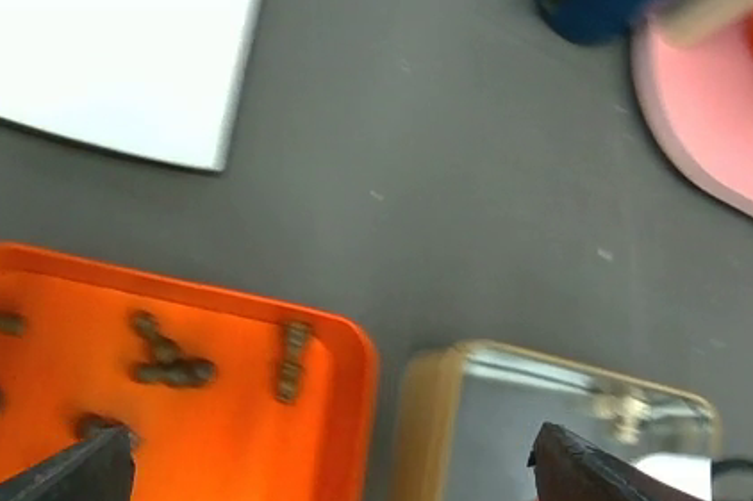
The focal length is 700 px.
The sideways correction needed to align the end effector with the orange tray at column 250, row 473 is 4.0 centimetres left.
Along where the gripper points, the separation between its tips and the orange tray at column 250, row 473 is 10.2 centimetres.
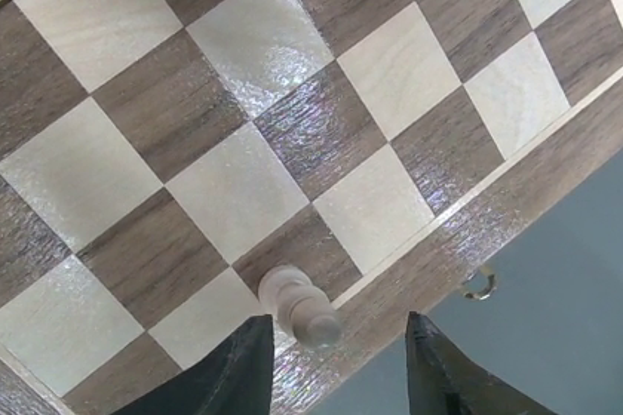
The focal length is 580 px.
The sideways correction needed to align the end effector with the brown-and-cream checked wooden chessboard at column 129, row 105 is 5.6 centimetres left.
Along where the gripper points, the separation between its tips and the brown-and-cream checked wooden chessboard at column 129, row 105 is 4.8 centimetres.
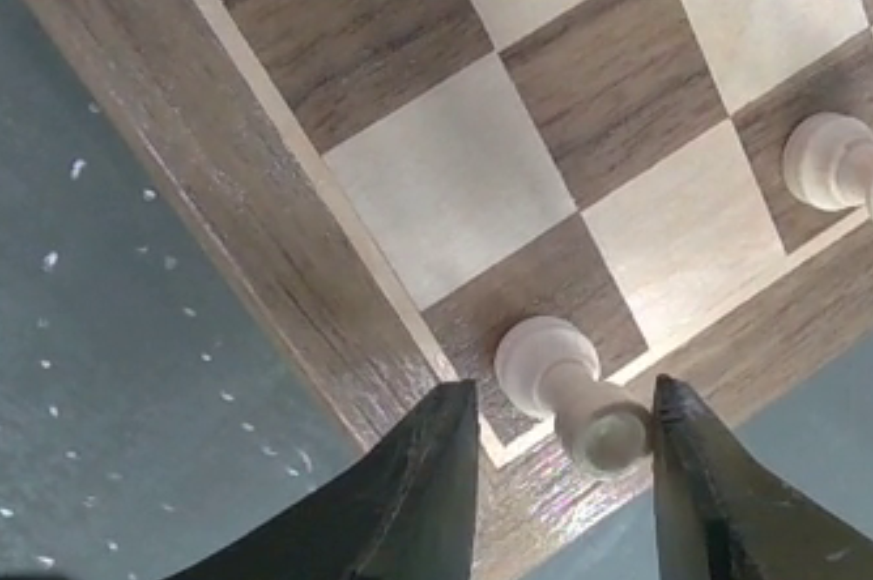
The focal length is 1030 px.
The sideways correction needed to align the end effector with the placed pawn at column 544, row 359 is 0.3 centimetres left.
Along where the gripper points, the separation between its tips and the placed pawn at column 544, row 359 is 1.4 centimetres.
